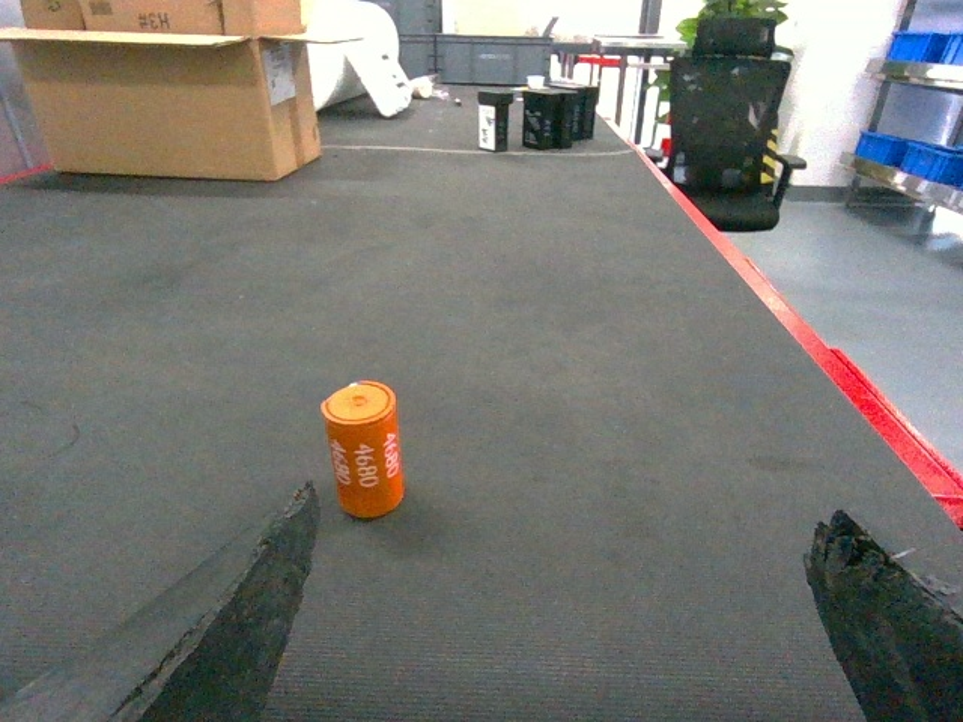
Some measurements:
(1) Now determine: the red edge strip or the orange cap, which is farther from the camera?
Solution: The more distant is the red edge strip.
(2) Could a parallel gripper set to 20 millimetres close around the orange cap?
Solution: no
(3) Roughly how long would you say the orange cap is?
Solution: My estimate is 89 millimetres.
